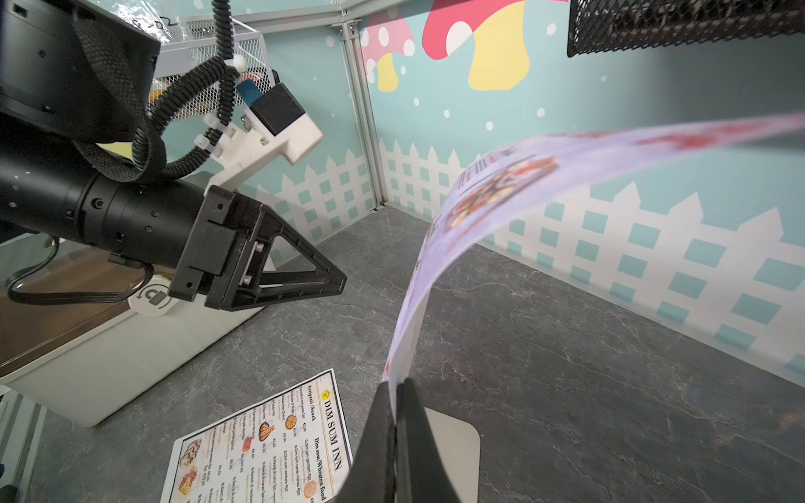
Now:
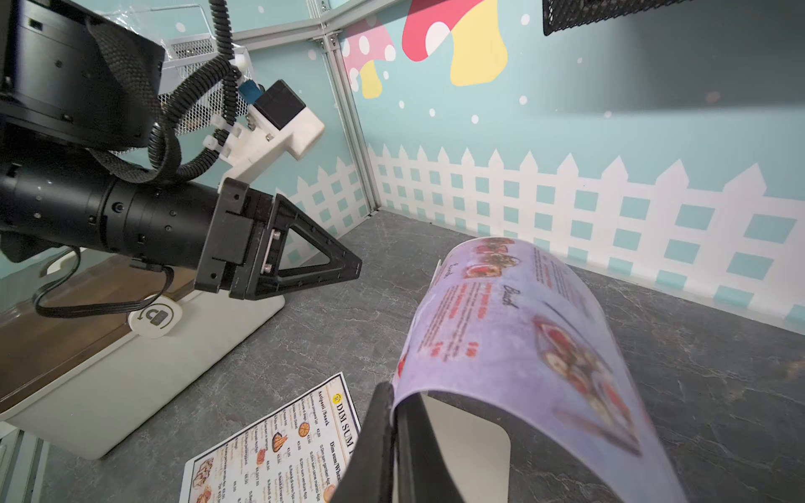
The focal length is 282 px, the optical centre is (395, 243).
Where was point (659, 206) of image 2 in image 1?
[669, 237]
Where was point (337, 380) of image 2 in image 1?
[327, 376]
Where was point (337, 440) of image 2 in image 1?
[322, 437]
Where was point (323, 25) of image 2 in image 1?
[343, 12]
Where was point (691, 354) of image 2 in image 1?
[683, 393]
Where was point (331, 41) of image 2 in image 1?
[350, 29]
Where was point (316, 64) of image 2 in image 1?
[333, 52]
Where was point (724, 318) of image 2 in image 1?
[722, 360]
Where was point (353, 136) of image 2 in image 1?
[365, 128]
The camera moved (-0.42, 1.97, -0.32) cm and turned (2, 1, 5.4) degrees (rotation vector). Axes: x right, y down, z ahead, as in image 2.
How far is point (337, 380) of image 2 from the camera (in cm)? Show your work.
In image 1: (327, 376)
Lens distortion: small, but non-square pixels can throw off triangulation
Depth by eye ≈ 39.4 cm
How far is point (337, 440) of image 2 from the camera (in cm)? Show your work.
In image 1: (322, 437)
Lens distortion: small, but non-square pixels can throw off triangulation
Depth by eye ≈ 33.1 cm
